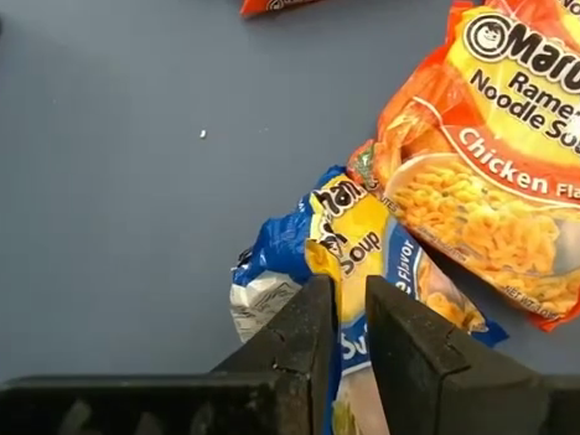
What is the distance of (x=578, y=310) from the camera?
16.8cm

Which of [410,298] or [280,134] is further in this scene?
[280,134]

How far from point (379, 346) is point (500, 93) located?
14.8 centimetres

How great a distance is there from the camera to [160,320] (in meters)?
0.201

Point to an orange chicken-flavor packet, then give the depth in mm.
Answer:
[538,181], 172 mm

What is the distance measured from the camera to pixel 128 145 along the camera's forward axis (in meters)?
0.231

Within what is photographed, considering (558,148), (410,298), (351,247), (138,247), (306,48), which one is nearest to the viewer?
(410,298)

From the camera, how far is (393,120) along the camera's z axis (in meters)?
0.202

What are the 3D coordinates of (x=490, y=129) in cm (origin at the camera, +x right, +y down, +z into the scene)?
(9.3, -4.1, 18.0)

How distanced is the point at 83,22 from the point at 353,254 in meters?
0.231

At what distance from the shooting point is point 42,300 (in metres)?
0.206

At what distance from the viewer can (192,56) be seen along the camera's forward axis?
0.813 feet

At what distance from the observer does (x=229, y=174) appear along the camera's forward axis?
0.223 m

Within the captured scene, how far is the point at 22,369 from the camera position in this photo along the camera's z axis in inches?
7.72

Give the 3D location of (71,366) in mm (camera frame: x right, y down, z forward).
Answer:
(-104, 71, 196)

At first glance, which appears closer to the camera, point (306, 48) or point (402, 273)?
point (402, 273)

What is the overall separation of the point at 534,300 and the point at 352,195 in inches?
3.75

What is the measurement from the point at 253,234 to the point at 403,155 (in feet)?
0.281
